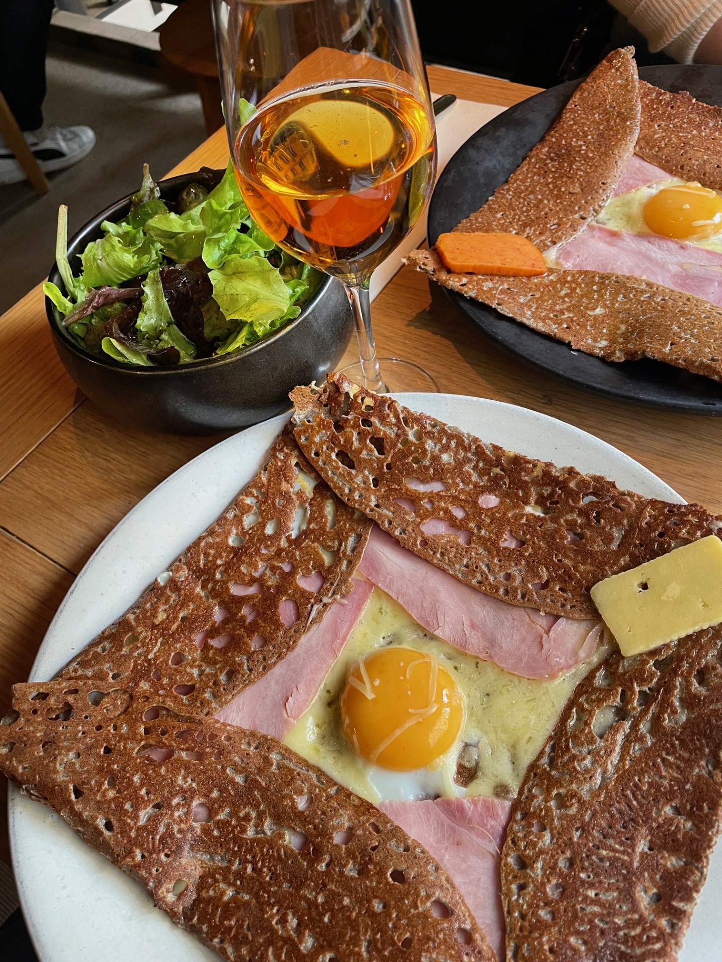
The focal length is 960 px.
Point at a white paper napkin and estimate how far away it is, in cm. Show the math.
Location: (445, 149)
Endpoints: (373, 299), (473, 101)
Span in the image = sqrt((473 - 373)^2 + (299 - 101)^2) = 222 px
Real span ≈ 12.3 cm
Depth = focal length * real span / span in the image = 960 * 12.3 / 222 = 53.2 cm
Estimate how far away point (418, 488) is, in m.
0.364
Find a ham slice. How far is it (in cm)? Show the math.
Location: (478, 614)
Endpoints: (362, 560), (585, 660)
Span in the image = sqrt((585 - 362)^2 + (660 - 560)^2) = 244 px
Real span ≈ 8.6 cm
Depth = focal length * real span / span in the image = 960 * 8.6 / 244 = 33.8 cm
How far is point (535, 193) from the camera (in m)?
0.469
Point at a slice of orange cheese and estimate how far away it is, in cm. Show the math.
Location: (490, 254)
Endpoints: (436, 248), (544, 261)
Span in the image = sqrt((544 - 436)^2 + (261 - 248)^2) = 109 px
Real span ≈ 4.8 cm
Depth = focal length * real span / span in the image = 960 * 4.8 / 109 = 42.3 cm
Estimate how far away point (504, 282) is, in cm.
42.2
